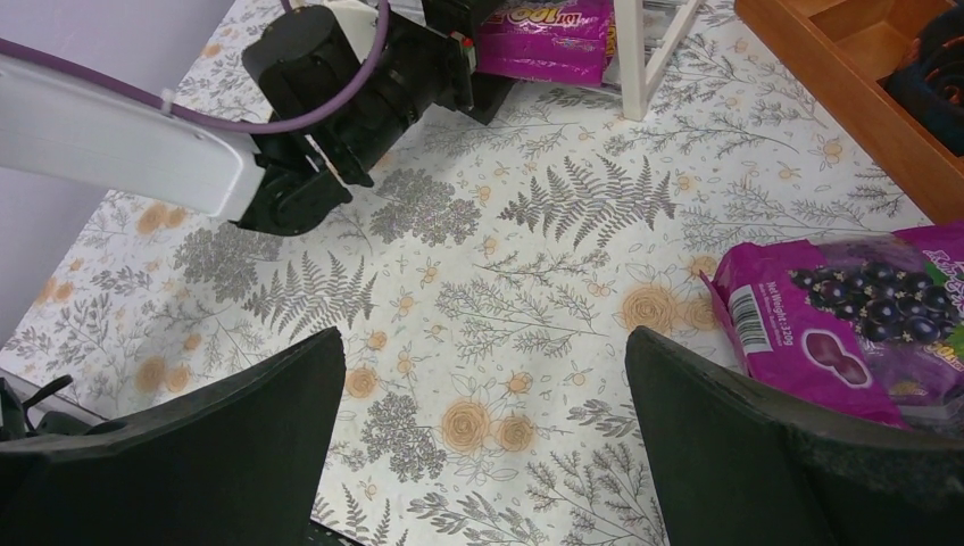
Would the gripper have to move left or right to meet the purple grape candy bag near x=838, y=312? Right
